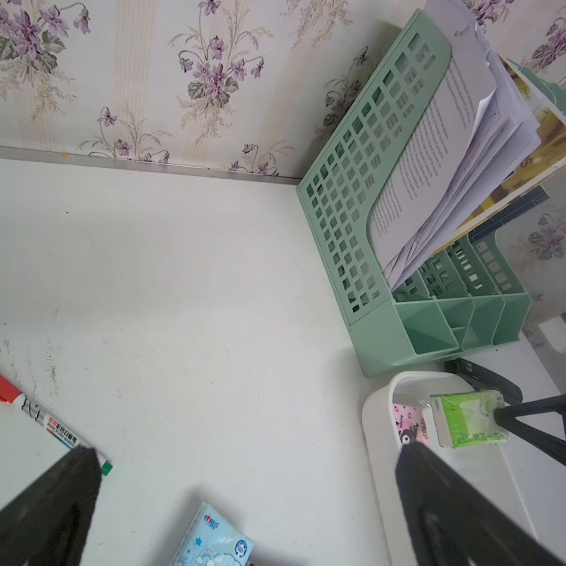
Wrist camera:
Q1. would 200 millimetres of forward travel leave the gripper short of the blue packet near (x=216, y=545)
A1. No

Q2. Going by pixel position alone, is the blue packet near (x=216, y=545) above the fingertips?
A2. No

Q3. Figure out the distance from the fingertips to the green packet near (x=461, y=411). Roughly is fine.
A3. Around 377 millimetres

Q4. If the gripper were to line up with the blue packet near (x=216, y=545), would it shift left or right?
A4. Left

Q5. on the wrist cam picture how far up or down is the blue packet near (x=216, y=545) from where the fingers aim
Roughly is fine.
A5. Down by 217 millimetres

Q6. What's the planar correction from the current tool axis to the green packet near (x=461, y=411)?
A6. Right by 245 millimetres and down by 206 millimetres

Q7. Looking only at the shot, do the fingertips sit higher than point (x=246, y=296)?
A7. No

